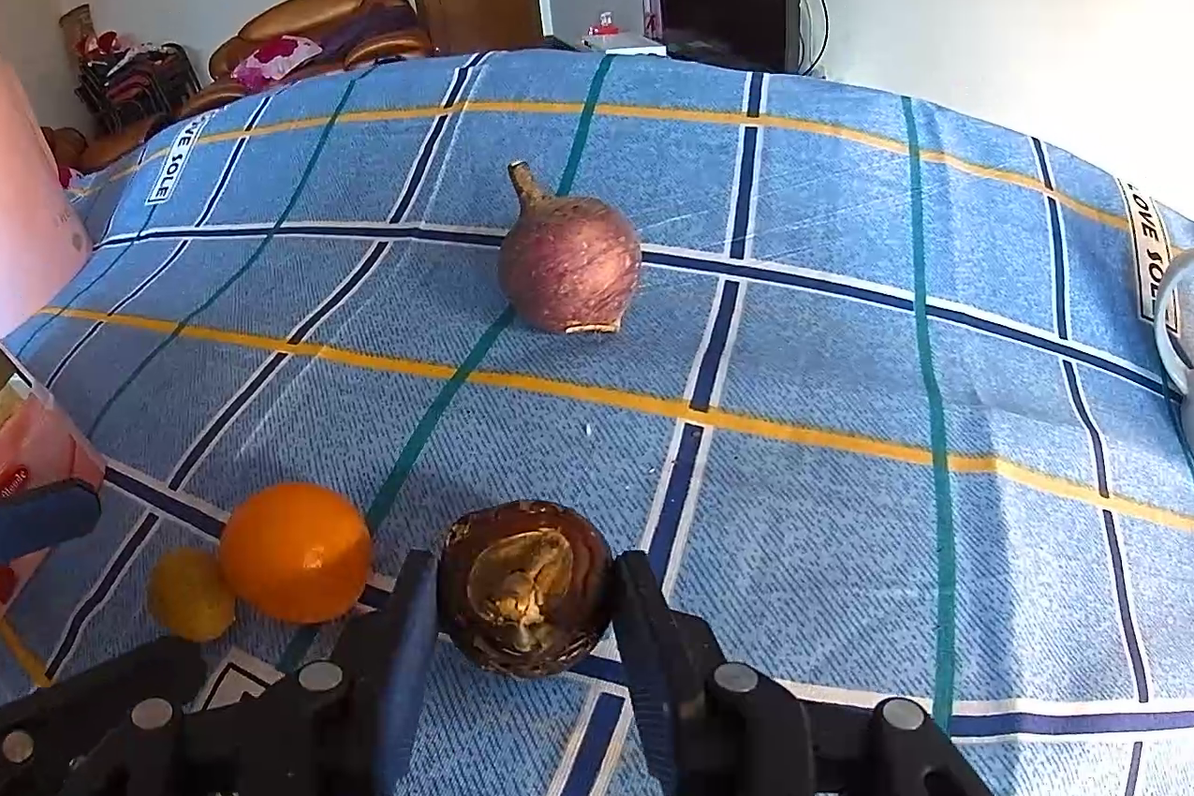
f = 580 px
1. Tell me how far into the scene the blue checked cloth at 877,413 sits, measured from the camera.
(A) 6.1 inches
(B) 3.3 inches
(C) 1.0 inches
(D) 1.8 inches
A
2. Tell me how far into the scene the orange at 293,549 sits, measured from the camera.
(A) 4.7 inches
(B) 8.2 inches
A
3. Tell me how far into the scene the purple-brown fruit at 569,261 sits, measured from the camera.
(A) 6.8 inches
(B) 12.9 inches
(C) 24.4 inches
A
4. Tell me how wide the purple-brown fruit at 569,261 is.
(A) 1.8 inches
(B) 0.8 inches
A
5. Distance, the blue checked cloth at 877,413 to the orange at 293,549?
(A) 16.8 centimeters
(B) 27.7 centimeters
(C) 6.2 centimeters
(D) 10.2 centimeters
A
